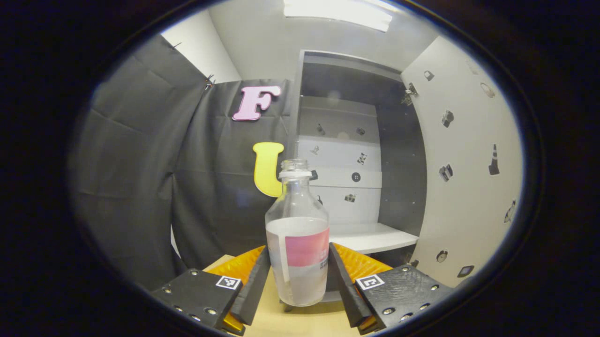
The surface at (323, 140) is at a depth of 24 inches.
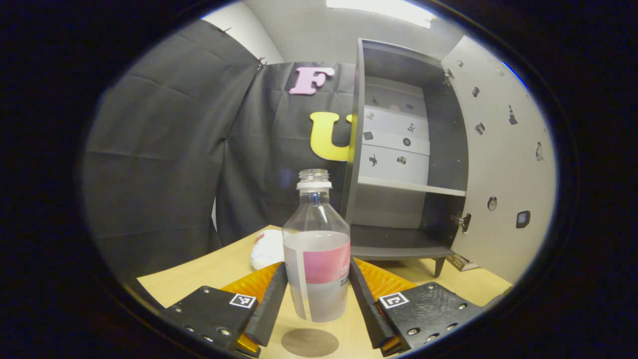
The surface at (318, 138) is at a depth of 33 inches.
